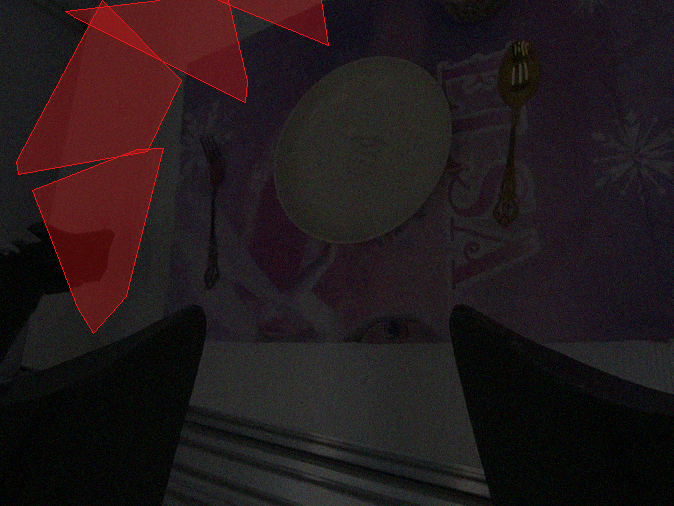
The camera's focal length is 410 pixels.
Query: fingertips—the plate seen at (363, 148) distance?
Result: Around 31.8 cm
